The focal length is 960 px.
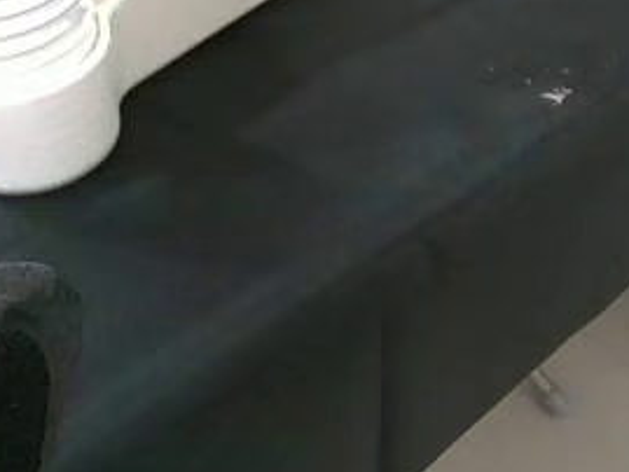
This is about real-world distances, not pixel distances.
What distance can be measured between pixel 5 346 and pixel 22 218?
0.182 metres

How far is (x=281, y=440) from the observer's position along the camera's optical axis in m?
0.253

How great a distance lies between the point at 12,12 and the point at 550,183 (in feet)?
0.523

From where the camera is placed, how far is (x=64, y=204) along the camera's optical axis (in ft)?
0.855

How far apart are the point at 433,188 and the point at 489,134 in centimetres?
3.0

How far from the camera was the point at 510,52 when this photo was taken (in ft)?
1.024

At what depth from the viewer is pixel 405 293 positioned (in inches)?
10.46

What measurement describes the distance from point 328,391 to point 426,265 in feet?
0.145

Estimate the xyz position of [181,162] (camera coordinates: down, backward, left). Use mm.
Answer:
(-21, -272, 37)

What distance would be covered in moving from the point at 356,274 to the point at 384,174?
1.40 inches

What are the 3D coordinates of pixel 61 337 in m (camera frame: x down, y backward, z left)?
(0.010, -0.094, 0.024)

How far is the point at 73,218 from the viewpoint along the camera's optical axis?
0.843ft

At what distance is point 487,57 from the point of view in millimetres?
310

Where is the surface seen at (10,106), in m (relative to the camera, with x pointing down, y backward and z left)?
(-0.033, -0.244, 0.077)

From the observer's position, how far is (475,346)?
29.8 cm

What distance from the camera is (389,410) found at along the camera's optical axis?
0.924ft

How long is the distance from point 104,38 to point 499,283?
0.448ft

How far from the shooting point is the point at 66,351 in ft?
0.311
